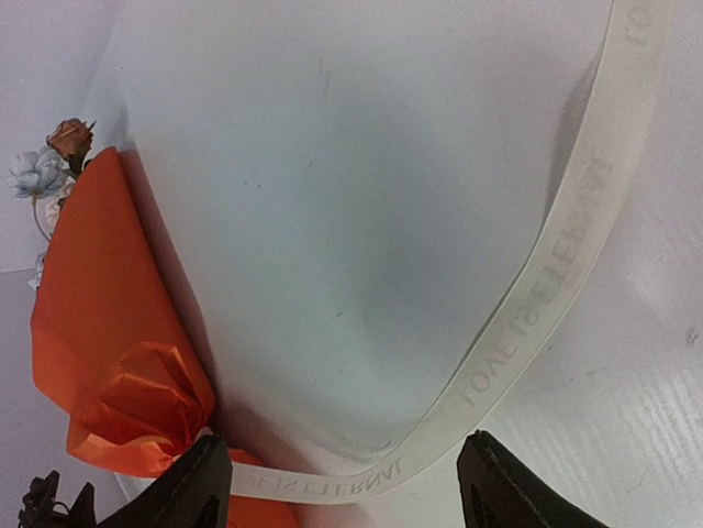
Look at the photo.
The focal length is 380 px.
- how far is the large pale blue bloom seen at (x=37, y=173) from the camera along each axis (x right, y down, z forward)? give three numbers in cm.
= (-29.1, -8.7, 27.2)
